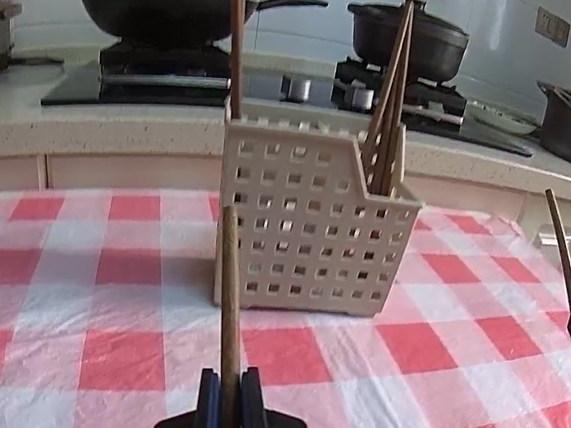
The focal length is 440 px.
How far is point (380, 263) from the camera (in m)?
0.318
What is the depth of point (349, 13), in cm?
92.7
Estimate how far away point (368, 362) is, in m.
0.306
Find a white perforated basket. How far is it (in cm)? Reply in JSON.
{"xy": [321, 243], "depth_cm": 30.8}
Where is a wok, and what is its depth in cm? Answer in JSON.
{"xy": [144, 17], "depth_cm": 56.9}
